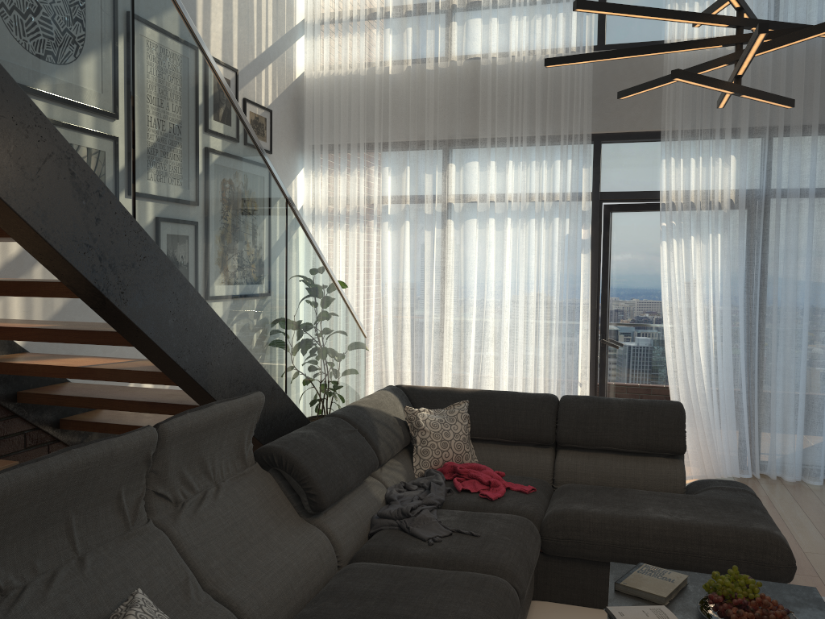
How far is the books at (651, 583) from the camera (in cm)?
250.4
